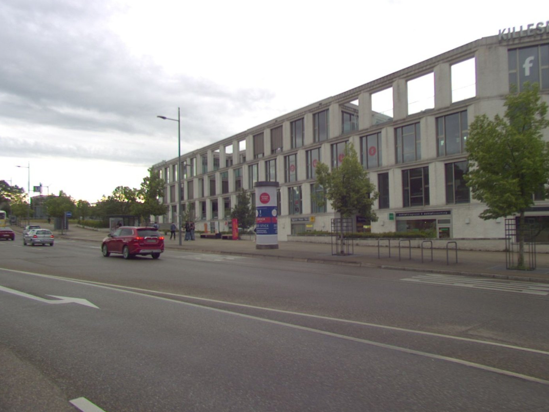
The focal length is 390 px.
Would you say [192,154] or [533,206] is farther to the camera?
[192,154]

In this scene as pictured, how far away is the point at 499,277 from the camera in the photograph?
12.5 meters

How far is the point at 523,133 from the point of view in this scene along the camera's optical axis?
46.1 feet

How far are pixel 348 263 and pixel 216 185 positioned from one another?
49080mm

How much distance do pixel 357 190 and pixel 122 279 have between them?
37.6ft

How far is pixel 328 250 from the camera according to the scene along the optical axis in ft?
76.3

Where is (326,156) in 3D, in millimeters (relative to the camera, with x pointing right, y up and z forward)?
(5783, 5323, 43338)

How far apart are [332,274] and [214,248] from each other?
15.0 m

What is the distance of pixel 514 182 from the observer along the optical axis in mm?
13003

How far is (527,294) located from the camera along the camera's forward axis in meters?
9.51

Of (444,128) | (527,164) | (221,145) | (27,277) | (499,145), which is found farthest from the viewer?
(221,145)

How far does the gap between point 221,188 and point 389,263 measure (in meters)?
49.4

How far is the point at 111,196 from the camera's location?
61.7m

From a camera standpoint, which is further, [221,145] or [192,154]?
[192,154]

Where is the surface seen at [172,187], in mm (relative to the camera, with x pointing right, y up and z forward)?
(-20416, 3563, 79876)

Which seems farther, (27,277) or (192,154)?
(192,154)

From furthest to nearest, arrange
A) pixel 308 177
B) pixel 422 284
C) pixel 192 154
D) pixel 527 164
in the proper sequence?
1. pixel 192 154
2. pixel 308 177
3. pixel 527 164
4. pixel 422 284

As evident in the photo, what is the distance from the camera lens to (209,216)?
217 feet

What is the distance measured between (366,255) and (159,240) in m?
10.4

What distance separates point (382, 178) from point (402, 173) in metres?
2.45

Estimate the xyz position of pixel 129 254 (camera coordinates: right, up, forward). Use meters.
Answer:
(-7.28, -2.38, 19.99)

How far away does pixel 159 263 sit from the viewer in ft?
62.1

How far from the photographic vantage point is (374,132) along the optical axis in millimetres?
38136
